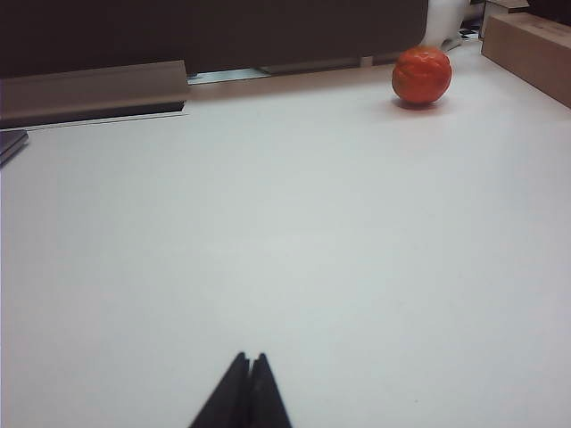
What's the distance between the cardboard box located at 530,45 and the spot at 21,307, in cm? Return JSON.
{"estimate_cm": 70.6}
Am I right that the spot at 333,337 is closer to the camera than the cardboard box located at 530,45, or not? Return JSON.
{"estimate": true}
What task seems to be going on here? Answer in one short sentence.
The gripper may be about to reach for the round red object on the table, but it isn't holding anything visible yet.
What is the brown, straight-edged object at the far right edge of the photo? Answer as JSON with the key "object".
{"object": "box"}
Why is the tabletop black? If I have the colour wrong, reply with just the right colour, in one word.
White
